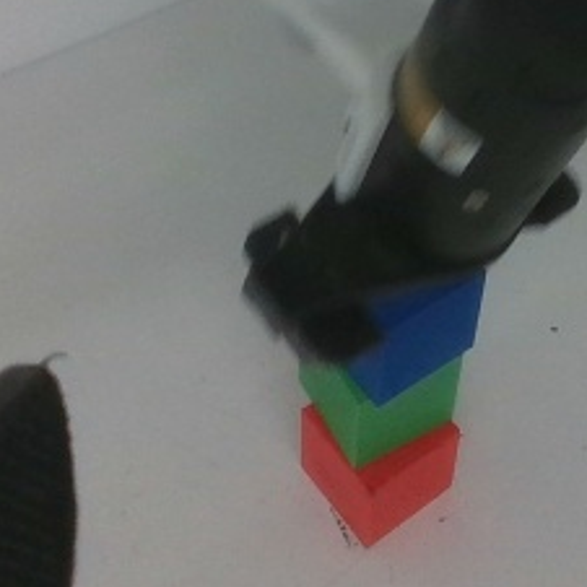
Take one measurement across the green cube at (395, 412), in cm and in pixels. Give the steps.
Real span ≈ 5.6 cm
Edge pixels: (322, 415), (451, 411)
Span in the image = √((451 - 322)² + (415 - 411)²) = 129 px
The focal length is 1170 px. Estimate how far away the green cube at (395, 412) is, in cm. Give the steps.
Distance = focal length · real span / span in the image = 1170 · 5.6 / 129 = 50.8 cm
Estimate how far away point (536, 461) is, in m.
0.556
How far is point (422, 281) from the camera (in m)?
0.374
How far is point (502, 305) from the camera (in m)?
0.616
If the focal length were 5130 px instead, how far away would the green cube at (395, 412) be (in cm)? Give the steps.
Distance = focal length · real span / span in the image = 5130 · 5.6 / 129 = 222.7 cm
